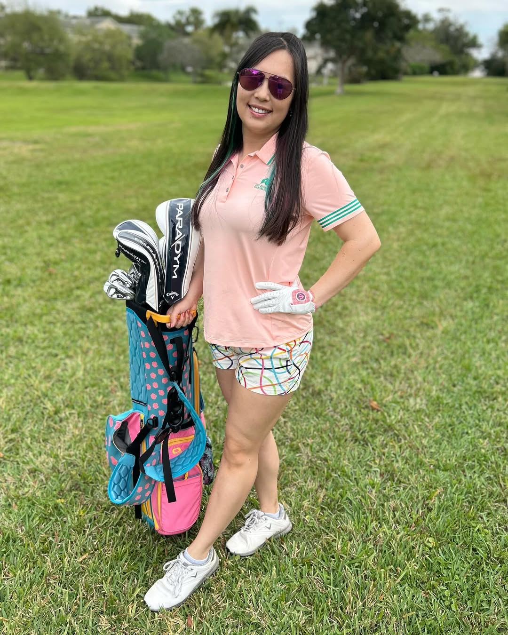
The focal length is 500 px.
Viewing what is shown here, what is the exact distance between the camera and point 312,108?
79.6ft

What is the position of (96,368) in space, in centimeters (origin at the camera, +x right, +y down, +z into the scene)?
(-103, 33, 326)

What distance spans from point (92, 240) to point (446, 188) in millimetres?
5995

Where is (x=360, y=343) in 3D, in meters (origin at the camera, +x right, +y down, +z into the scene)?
(0.78, 0.19, 3.70)

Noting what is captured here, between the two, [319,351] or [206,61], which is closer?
[319,351]

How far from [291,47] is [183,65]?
60093 mm

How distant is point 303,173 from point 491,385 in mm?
2283

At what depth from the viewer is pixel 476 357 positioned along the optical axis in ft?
11.4

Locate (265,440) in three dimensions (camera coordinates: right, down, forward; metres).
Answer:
(0.05, 0.50, 2.03)

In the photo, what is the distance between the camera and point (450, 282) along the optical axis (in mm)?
4738

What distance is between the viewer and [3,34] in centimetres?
4381

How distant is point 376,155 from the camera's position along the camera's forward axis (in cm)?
1148

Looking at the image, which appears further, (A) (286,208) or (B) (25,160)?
(B) (25,160)

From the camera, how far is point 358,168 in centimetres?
1011

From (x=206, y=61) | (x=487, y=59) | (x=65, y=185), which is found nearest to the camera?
(x=65, y=185)

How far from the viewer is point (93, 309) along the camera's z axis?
4.07 m

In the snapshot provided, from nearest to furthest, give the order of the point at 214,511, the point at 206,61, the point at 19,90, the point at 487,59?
the point at 214,511
the point at 19,90
the point at 206,61
the point at 487,59

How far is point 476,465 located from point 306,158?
183cm

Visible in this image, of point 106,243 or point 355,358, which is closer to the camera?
point 355,358

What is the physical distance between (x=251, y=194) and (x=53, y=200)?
21.1ft

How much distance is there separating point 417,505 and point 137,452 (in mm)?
1289

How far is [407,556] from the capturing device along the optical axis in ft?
6.64

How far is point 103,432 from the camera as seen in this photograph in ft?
8.91
